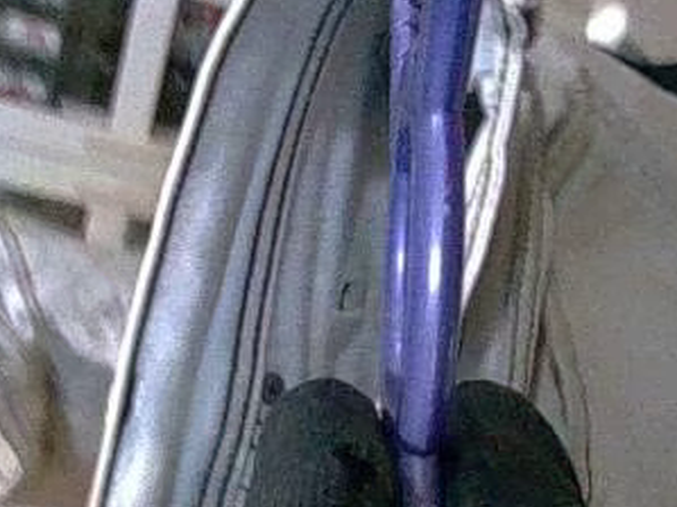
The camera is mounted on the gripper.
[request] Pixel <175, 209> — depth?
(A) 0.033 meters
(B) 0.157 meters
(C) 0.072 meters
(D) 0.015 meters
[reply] (B) 0.157 meters
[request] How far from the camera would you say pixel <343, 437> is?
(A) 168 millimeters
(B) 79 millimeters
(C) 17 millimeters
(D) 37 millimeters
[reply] (B) 79 millimeters
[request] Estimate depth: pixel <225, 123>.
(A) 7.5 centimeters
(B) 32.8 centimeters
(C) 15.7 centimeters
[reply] (C) 15.7 centimeters
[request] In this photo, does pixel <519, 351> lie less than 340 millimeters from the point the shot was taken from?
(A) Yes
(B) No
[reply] (A) Yes
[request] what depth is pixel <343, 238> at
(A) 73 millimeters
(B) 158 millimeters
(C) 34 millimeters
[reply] (B) 158 millimeters
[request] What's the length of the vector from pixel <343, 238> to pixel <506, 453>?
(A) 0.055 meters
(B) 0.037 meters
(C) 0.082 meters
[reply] (C) 0.082 meters
